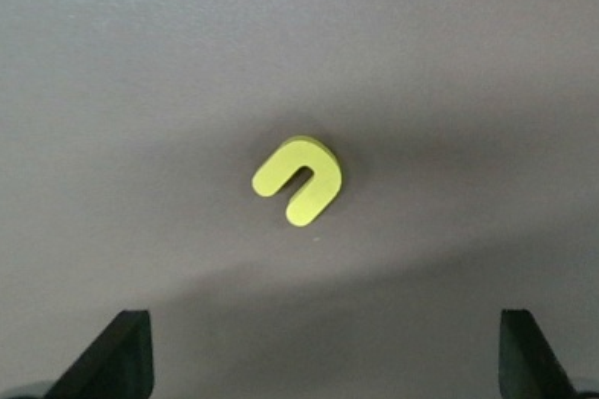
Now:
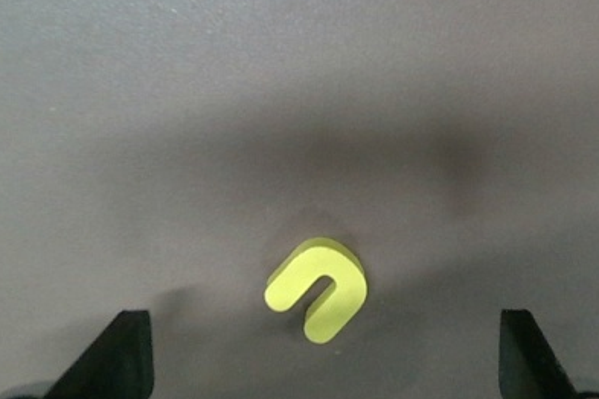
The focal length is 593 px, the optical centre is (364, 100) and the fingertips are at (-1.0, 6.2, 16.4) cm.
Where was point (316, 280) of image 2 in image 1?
[297, 170]
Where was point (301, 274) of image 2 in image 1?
[284, 164]
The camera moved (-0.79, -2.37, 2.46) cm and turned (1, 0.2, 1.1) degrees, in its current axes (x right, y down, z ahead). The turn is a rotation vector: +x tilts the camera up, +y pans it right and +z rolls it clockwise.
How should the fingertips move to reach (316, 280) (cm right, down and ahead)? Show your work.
Same point in image 1: (297, 170)
Lens distortion: small
With the camera's turn undone = (297, 170) rotated by (-1, -0.2, -1.1) degrees = (296, 182)
Disparity in y = 182 − 280 = -98 px
Pixels from centre = 182 − 100 = 82 px
Depth = (focal length × move down − pixels from centre × move ahead) / disparity = (593 × (-2.37) − 82 × 2.46) / (-98) = (-1405.41 − 201.72) / (-98) = -1607.13 / (-98) = 16.4 cm
Right of the camera = (x − centre x) × depth / focal length = (316 − 364) × 16.4 / 593 = -1.3 cm
Down from the camera = (y − centre y) × depth / focal length = (280 − 100) × 16.4 / 593 = 5.0 cm
From the fingertips = (right, down, depth) − fingertips = (-1.3, 5.0, 16.4) − (-1.0, 6.2, 16.4) = (-0.3, -1.2, 0.0) cm
Between the fingers? maybe
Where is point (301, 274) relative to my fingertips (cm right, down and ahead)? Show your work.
Same point in image 1: (284, 164)
Lens distortion: small
With the camera's turn undone = (284, 164) rotated by (-1, -0.2, -1.1) degrees = (283, 176)
Disparity in y = 176 − 274 = -98 px
Pixels from centre = 176 − 100 = 76 px
Depth = (focal length × move down − pixels from centre × move ahead) / disparity = (593 × (-2.37) − 76 × 2.46) / (-98) = (-1405.41 − 186.96) / (-98) = -1592.37 / (-98) = 16.2 cm
Right of the camera = (x − centre x) × depth / focal length = (301 − 364) × 16.2 / 593 = -1.7 cm
Down from the camera = (y − centre y) × depth / focal length = (274 − 100) × 16.2 / 593 = 4.8 cm
From the fingertips = (right, down, depth) − fingertips = (-1.7, 4.8, 16.2) − (-1.0, 6.2, 16.4) = (-0.7, -1.4, -0.2) cm
Between the fingers? maybe
